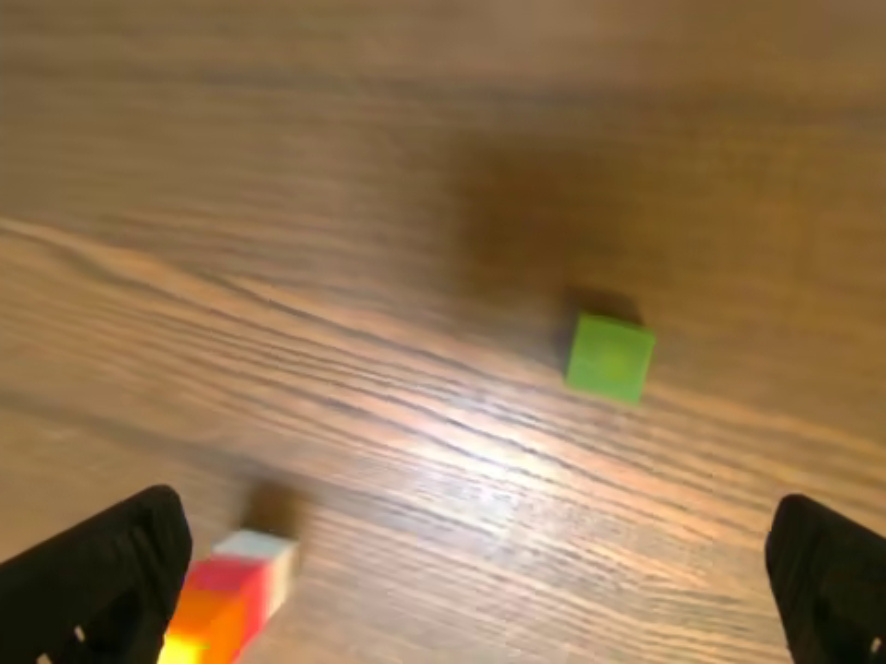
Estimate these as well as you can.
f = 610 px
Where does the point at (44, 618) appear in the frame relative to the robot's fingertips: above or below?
below

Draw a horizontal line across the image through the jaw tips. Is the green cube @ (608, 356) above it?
yes

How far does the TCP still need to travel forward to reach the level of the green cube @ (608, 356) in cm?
11.0 centimeters

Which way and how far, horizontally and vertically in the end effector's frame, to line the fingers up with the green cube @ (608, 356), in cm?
right by 4.4 centimeters, down by 3.2 centimeters

